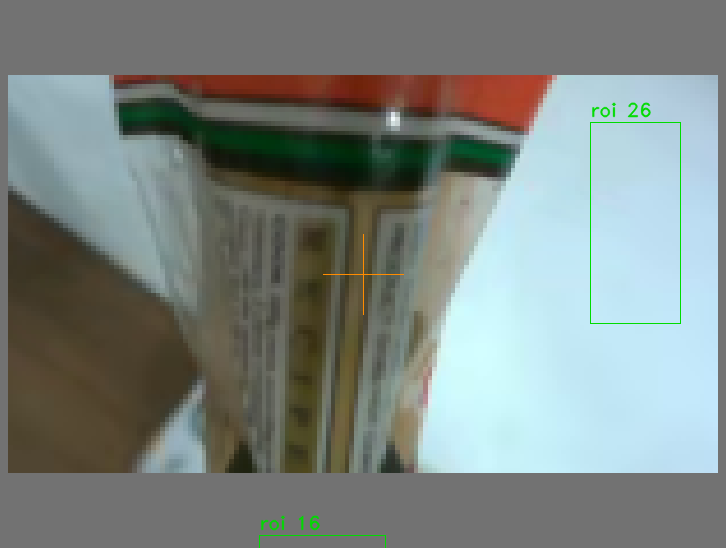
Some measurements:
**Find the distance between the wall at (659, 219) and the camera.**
Roughly 28.1 centimeters.

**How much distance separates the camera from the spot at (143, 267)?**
Roughly 47.1 centimeters.

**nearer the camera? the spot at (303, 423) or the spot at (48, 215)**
The closer one is the spot at (303, 423).

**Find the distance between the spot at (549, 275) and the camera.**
About 32.2 centimeters.

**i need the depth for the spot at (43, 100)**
39.7 centimeters.

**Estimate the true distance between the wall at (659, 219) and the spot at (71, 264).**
Somewhere around 44.4 centimeters.

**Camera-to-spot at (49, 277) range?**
Maybe 43.4 centimeters.

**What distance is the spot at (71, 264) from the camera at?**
I'd say 45.2 centimeters.

